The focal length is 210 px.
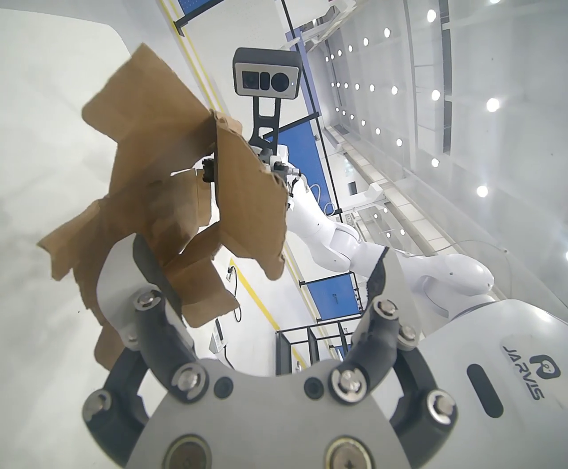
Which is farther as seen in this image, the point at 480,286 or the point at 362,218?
the point at 362,218

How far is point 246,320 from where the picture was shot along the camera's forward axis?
6.241ft

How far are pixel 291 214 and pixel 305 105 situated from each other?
259.7 cm

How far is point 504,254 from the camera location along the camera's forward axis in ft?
11.536

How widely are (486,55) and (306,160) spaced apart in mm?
3192

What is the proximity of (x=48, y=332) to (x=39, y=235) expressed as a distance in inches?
4.03

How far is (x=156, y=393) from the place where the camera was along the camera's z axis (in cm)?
28.9

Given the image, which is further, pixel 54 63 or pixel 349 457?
pixel 54 63

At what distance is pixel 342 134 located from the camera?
682.0 centimetres

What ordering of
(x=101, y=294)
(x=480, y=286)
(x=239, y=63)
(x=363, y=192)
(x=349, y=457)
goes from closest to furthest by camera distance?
1. (x=349, y=457)
2. (x=101, y=294)
3. (x=239, y=63)
4. (x=480, y=286)
5. (x=363, y=192)

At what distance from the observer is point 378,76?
16.840ft

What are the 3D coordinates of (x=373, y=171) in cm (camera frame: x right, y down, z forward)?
(310.0, -201.6, 633.7)

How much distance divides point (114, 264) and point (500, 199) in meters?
5.292

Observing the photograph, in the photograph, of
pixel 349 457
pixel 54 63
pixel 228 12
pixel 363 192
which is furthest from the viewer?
pixel 363 192

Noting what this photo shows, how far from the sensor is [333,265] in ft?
1.678

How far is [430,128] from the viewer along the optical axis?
4.349 m

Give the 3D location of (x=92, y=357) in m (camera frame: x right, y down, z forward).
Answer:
(-0.205, 0.136, 0.228)

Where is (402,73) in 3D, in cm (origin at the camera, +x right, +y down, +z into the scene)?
(289.8, -363.6, 443.7)

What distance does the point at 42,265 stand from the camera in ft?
0.681

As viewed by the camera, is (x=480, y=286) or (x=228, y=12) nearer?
(x=480, y=286)

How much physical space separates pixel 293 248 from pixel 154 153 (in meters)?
3.861

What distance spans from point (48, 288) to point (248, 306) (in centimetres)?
189.5

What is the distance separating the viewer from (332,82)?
6.158 m
